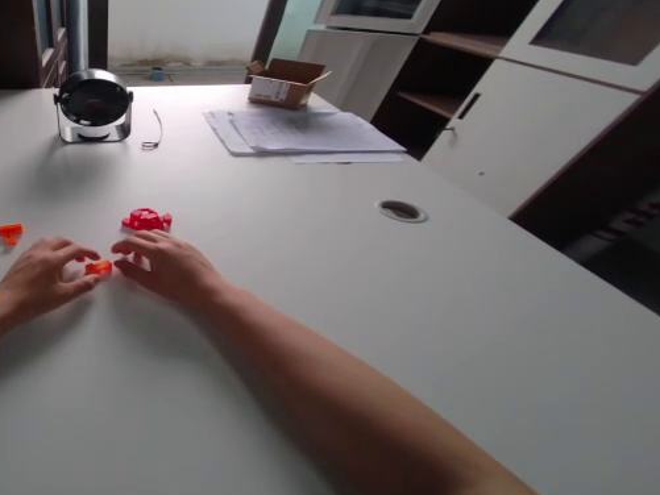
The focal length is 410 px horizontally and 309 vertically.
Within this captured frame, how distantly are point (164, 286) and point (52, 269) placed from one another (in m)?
0.13

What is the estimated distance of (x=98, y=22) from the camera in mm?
1461

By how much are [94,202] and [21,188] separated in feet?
0.45

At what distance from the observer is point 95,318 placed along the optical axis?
43.0cm

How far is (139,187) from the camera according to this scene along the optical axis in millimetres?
662

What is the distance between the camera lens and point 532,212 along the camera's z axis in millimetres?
2096

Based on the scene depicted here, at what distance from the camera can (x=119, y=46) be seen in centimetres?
250.6

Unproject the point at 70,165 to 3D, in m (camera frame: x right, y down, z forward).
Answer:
(-0.412, -0.174, 0.642)

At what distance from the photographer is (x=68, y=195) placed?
58.8 centimetres

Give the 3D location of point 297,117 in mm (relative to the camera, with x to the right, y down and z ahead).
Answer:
(-40, -382, 1002)

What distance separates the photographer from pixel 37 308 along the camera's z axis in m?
0.38

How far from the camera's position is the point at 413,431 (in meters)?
0.40

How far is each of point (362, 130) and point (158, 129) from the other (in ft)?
1.44

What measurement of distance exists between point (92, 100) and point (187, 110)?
0.32 meters

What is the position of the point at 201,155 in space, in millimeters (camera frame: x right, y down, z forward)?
(-199, -215, 773)

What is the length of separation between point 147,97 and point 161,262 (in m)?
0.75

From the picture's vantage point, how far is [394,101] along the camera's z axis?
226.3 centimetres
